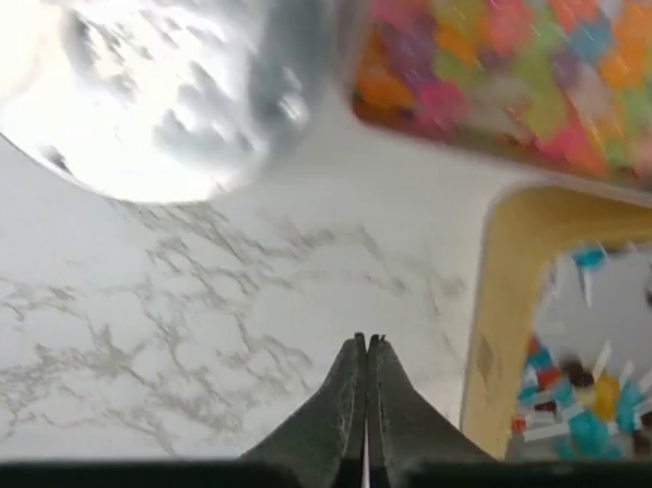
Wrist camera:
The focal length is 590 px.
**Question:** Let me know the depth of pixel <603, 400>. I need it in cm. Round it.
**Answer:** ~35 cm

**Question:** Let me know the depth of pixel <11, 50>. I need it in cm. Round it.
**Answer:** ~14 cm

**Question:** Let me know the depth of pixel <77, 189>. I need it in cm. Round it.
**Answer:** ~26 cm

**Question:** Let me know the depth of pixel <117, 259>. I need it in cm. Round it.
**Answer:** ~28 cm

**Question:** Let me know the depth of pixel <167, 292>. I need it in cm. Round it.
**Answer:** ~29 cm

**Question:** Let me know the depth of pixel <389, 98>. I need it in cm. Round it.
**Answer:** ~24 cm

